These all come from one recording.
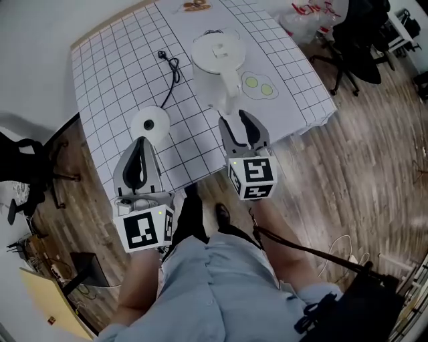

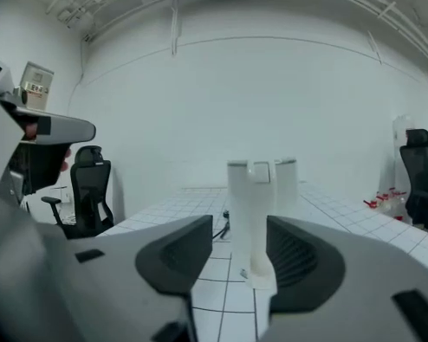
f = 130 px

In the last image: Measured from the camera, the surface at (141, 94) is 41.8 inches away.
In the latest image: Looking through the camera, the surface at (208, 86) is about 36.5 inches away.
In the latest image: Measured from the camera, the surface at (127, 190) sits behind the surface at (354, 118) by 21.2 inches.
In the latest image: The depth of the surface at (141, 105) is 42.2 inches.
